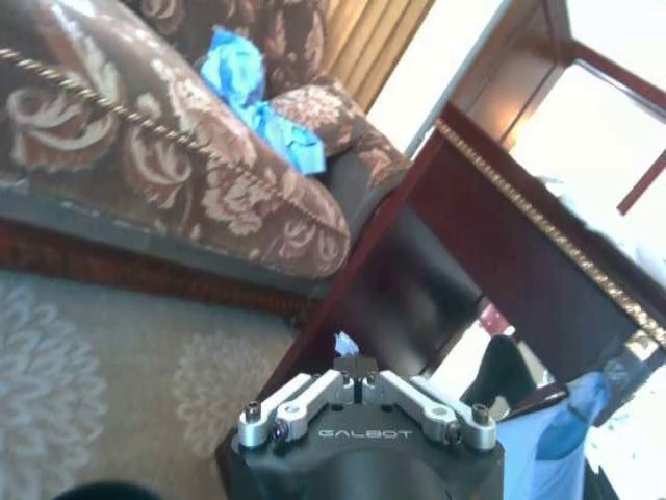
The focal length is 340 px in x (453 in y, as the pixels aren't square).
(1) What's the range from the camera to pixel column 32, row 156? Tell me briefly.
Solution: Close to 53.1 cm.
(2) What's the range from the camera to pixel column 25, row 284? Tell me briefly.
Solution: Close to 75.3 cm.
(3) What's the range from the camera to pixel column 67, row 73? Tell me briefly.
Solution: Close to 52.9 cm.
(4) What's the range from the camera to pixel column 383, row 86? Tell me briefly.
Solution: Close to 302.3 cm.
